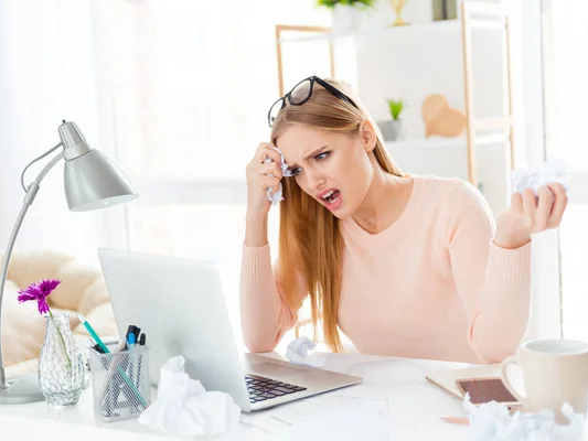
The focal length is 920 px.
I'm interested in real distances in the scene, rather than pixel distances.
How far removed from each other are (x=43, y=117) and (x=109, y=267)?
6.99ft

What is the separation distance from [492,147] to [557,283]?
1.67 feet

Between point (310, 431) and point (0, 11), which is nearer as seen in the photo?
point (310, 431)

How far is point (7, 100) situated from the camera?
348 cm

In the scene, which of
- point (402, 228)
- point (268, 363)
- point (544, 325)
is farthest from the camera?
point (544, 325)

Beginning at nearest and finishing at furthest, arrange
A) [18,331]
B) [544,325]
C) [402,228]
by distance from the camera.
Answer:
[402,228] < [18,331] < [544,325]

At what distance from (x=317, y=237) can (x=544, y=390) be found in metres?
0.90

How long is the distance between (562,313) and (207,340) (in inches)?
79.8

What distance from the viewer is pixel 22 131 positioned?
349 centimetres

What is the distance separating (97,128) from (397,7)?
1.36 m

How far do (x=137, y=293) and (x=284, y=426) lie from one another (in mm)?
357

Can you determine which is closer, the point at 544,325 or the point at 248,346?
the point at 248,346

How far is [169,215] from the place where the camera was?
3.82m

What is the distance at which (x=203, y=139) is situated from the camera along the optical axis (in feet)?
12.1

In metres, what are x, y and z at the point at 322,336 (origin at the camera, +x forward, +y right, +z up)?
(2.12, 0.07, -0.27)

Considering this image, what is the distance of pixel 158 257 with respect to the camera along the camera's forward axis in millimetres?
1434

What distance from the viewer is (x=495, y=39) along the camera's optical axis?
10.0ft

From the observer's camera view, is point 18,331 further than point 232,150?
No

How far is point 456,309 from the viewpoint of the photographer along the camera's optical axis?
194cm

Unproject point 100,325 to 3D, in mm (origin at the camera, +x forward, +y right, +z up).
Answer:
(2613, -545, -297)

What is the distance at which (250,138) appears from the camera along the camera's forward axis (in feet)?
12.0

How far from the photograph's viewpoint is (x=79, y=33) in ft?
11.8

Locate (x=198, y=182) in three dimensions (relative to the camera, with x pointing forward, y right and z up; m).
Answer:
(3.70, -0.38, 0.15)
